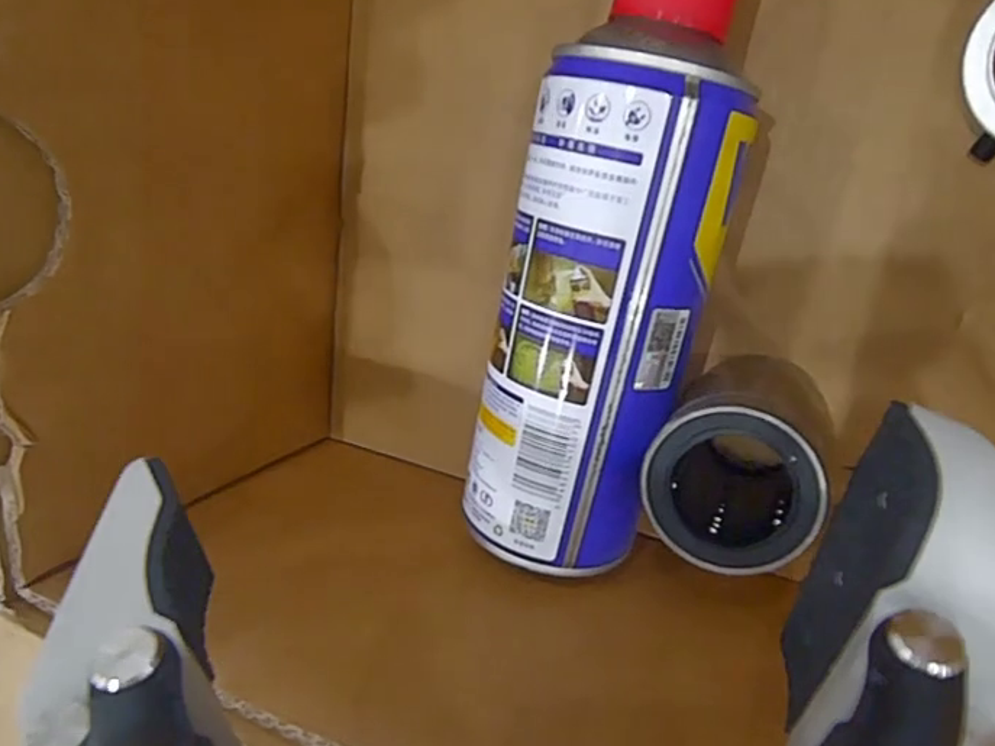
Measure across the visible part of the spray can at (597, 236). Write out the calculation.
Physical span ≈ 6.0 cm
Opposite edges: (516, 212), (712, 270)
Apparent span = √((712 − 516)² + (270 − 212)²) = 204 px
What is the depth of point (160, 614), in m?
0.090
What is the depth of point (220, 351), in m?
0.244
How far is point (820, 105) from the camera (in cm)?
21.2
